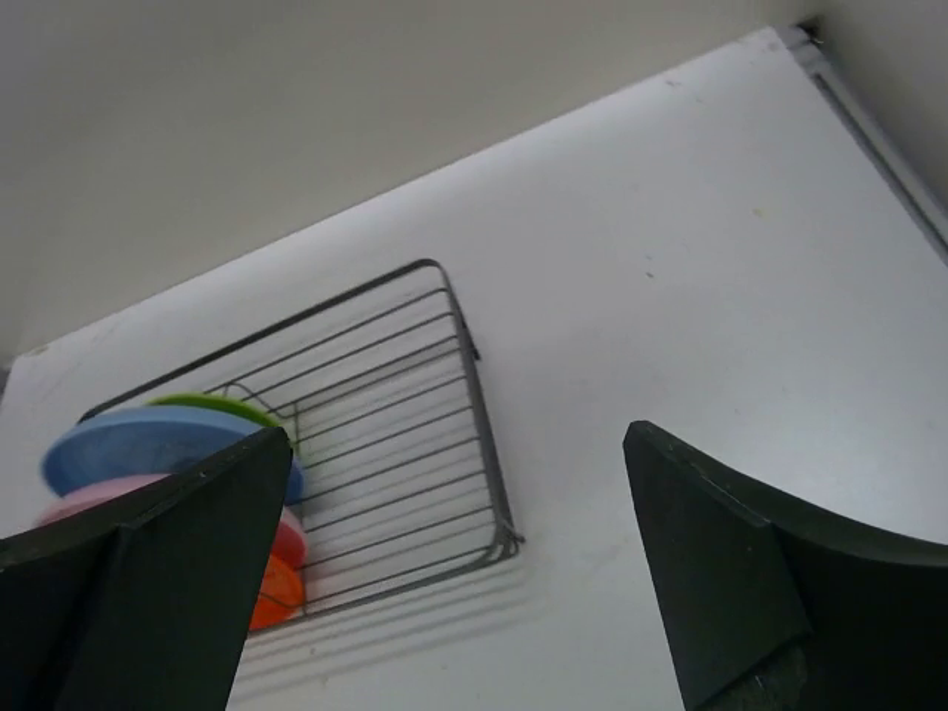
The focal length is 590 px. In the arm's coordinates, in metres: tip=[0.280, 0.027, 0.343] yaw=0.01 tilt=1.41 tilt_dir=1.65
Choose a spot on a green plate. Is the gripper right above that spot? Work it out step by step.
Green plate: at (224, 402)
Going straight down, the gripper lands at: (647, 596)
Offset right in the picture ≈ -0.302 m
Offset up in the picture ≈ 0.153 m
Picture right, in the arm's axes = (cos(yaw), sin(yaw)) = (cos(0.01), sin(0.01)) = (1.000, 0.010)
Picture up, in the arm's axes = (-sin(yaw), cos(yaw)) = (-0.010, 1.000)
Move = offset right · picture right + offset up · picture up = -0.302 · (1.000, 0.010) + 0.153 · (-0.010, 1.000) = (-0.304, 0.150) m
New position = tip + move = (0.280, 0.027) + (-0.304, 0.150) = (-0.024, 0.177) m
Distance to move = √((-0.304)² + 0.150²) = 0.339 m
Lined up (within 0.02 m)? 0.339 ≥ 0.02, so no
